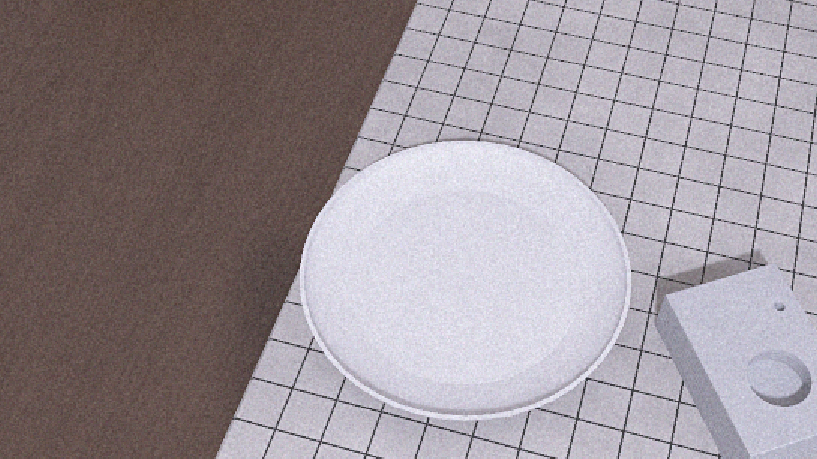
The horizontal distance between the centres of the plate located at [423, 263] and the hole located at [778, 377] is 16.6 centimetres.
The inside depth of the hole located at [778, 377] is 1.1 centimetres.
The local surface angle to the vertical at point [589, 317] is 72°.
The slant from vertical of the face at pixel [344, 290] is 75°.
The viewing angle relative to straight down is 35°.
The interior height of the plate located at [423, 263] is 1.3 centimetres.
